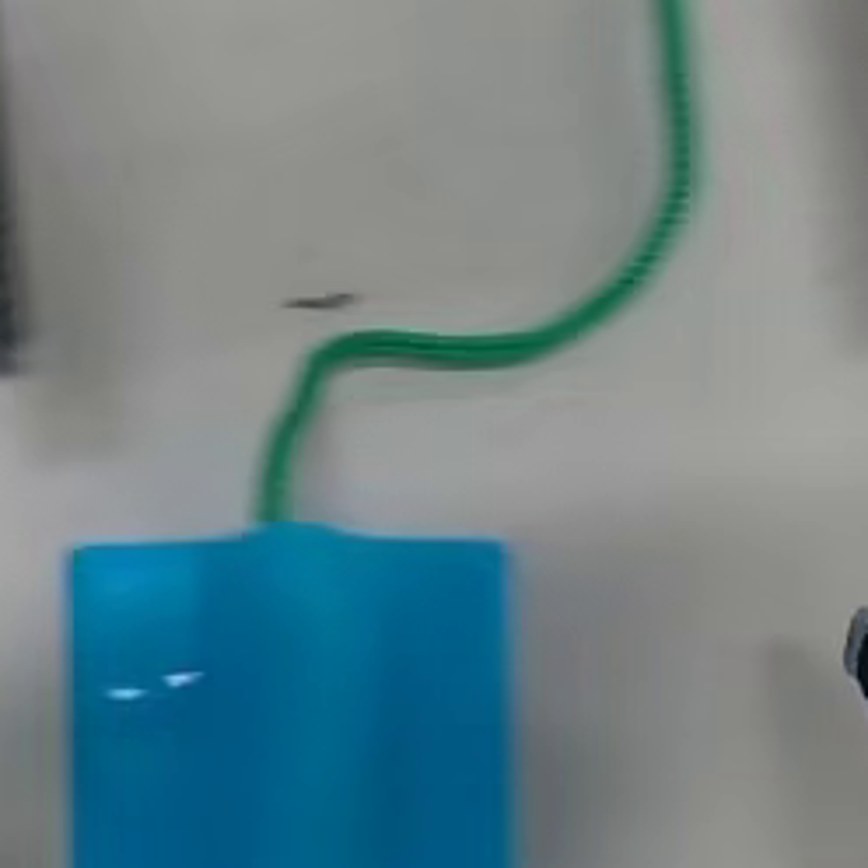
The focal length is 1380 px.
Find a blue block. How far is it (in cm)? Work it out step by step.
Location: (295, 736)
Opposite edges: (71, 746), (508, 737)
Size in the image = sqrt((508 - 71)**2 + (746 - 737)**2) = 437 px
Actual size ~ 3.3 cm
Distance = focal length * actual size / size in the image = 1380 * 3.3 / 437 = 10.4 cm
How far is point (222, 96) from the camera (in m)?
0.128
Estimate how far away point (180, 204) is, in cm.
12.6
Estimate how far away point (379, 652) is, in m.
0.100
